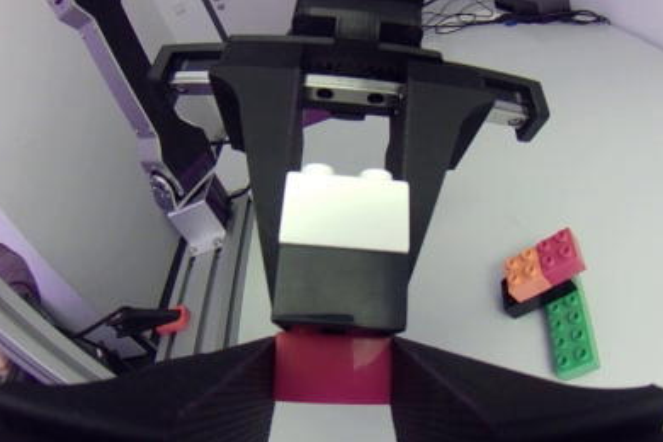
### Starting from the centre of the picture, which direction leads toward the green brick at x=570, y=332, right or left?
right

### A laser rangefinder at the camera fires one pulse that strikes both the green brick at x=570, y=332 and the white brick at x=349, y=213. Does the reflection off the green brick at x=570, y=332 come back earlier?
no

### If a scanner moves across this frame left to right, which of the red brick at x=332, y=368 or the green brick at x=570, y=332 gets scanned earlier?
the red brick

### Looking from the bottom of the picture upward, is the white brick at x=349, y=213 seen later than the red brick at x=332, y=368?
yes

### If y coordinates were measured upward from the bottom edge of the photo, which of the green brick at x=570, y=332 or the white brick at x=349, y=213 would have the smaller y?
the green brick

